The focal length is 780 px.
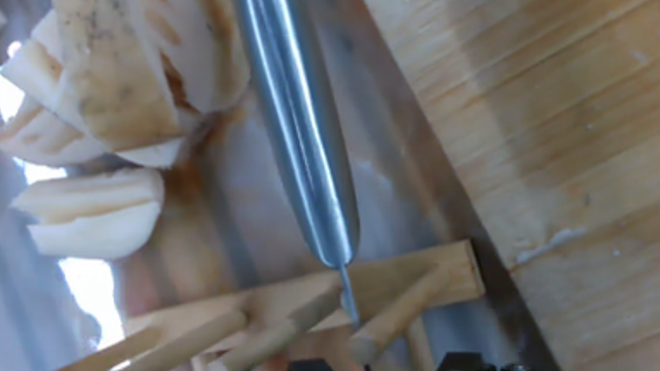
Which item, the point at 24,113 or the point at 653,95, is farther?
the point at 24,113

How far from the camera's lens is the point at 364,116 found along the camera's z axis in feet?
1.029

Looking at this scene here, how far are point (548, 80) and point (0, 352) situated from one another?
0.957ft

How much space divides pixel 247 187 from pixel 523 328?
12.9cm

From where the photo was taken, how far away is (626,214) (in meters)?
0.261

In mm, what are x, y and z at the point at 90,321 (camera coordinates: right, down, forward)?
(-110, 63, 373)

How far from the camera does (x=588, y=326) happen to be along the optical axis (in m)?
0.269

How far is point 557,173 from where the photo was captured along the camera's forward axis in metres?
0.269

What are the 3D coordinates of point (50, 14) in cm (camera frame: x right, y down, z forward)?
(-10.5, -6.4, 30.3)

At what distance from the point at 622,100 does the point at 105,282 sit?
24.1cm

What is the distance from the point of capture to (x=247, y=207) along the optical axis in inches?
13.29

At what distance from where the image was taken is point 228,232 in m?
0.342

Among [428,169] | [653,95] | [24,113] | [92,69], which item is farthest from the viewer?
[24,113]

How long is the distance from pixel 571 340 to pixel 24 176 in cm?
26.0

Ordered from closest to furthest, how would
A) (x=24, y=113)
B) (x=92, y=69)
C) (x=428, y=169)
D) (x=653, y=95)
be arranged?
(x=653, y=95)
(x=92, y=69)
(x=428, y=169)
(x=24, y=113)

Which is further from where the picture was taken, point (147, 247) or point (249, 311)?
point (147, 247)

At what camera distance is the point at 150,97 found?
28.8cm

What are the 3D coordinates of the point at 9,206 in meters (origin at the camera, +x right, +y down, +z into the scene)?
(-0.152, 0.010, 0.386)

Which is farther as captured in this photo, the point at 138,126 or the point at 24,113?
the point at 24,113

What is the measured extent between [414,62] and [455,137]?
0.104ft

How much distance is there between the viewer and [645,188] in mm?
258

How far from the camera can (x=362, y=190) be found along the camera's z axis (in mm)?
317

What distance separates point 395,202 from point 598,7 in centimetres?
10.8
